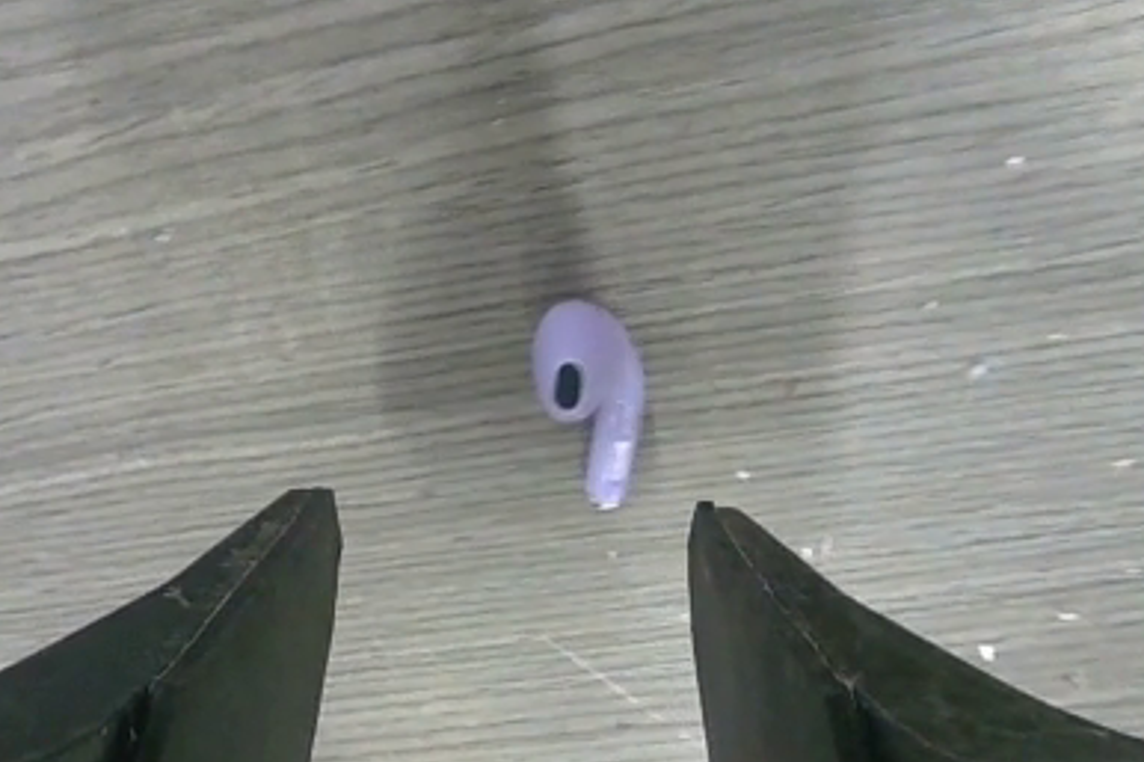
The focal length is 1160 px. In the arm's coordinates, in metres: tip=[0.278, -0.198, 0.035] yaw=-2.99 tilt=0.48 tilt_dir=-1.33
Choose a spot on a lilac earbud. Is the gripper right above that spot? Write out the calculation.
Lilac earbud: pixel (588, 369)
Going straight down, the gripper lands at: (516, 445)
Gap right in the picture ≈ 0.009 m
Gap up in the picture ≈ 0.015 m
Picture right, in the arm's axes = (cos(yaw), sin(yaw)) = (cos(-2.99), sin(-2.99)) = (-0.989, -0.151)
Picture up, in the arm's axes = (-sin(yaw), cos(yaw)) = (0.151, -0.989)
Move = gap right * picture right + gap up * picture up = 0.009 * (-0.989, -0.151) + 0.015 * (0.151, -0.989) = (-0.007, -0.016) m
New position = tip + move = (0.278, -0.198) + (-0.007, -0.016) = (0.271, -0.214) m
Length of the move = sqrt((-0.007)^2 + (-0.016)^2) = 0.017 m
Lined up (within 0.02 m)? 0.017 < 0.02, so yes
